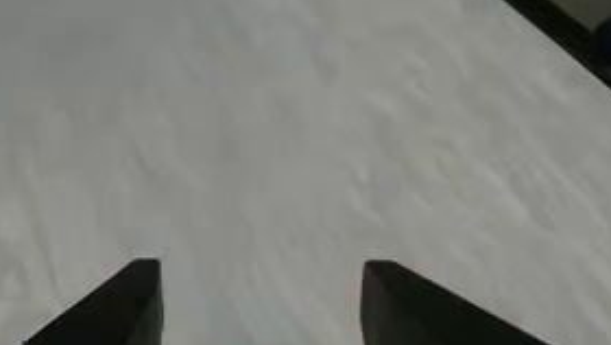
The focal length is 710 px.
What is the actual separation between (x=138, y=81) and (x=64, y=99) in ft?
0.11

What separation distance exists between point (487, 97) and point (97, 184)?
0.17 meters

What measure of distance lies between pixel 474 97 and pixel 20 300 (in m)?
0.21

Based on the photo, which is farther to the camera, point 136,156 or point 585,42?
point 585,42

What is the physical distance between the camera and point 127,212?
25.7 centimetres

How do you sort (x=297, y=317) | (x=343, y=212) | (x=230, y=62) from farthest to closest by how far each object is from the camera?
(x=230, y=62) > (x=343, y=212) > (x=297, y=317)

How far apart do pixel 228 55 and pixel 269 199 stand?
0.284 feet

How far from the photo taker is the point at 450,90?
32.2 cm

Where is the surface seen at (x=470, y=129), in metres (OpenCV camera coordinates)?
(0.066, -0.018, 0.308)

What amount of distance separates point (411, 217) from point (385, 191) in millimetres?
15

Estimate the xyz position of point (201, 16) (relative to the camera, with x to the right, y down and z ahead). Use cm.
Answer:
(-5.1, -7.6, 34.1)

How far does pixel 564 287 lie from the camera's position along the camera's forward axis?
0.26 meters

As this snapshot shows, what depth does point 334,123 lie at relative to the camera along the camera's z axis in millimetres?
301

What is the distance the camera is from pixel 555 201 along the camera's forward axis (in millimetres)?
286

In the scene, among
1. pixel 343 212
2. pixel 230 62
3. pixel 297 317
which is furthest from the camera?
pixel 230 62

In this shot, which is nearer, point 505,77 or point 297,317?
point 297,317

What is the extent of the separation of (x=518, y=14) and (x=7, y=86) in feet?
0.81

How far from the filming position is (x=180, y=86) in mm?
307

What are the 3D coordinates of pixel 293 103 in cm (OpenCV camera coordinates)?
(-0.6, -2.9, 30.7)

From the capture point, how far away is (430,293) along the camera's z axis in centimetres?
9.5

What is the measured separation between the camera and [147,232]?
0.25 m

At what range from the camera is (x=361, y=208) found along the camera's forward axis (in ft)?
0.89

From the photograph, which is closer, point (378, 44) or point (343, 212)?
point (343, 212)
